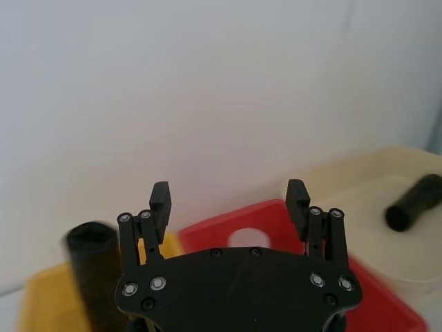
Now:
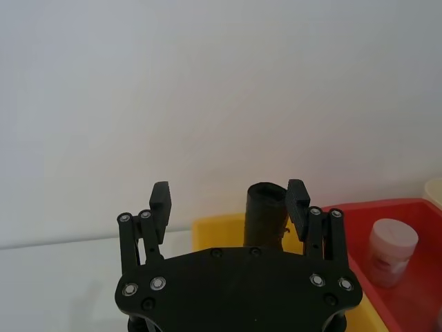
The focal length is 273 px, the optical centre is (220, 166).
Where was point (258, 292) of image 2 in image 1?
on the gripper
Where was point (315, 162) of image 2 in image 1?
[176, 179]
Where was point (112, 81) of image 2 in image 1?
out of view
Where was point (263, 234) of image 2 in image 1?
[91, 281]
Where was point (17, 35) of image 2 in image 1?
out of view
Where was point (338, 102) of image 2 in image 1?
[186, 114]
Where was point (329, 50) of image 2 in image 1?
[165, 61]
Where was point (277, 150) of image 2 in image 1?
[129, 171]
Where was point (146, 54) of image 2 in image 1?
out of view
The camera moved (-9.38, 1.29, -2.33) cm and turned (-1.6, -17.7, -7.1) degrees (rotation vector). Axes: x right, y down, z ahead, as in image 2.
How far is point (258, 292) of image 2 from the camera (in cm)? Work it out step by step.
Match in image 1: it moves with the camera, so can't triangulate
Depth ≈ 10.1 cm
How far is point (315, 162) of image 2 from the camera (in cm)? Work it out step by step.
Match in image 1: (176, 179)
Lens distortion: small
Without the rotation = (176, 179) rotated by (1.6, 17.7, 7.1) degrees = (260, 171)
Parallax in x = 260 − 315 = -55 px
Pixels from centre = 260 − 220 = 40 px
Depth = (focal length × move right − pixels from centre × move ahead) ÷ parallax = (273 × (-9.38) − 40 × (-2.33)) ÷ (-55) = (-2560.74 − (-93.2)) ÷ (-55) = -2467.54 ÷ (-55) = 44.9 cm
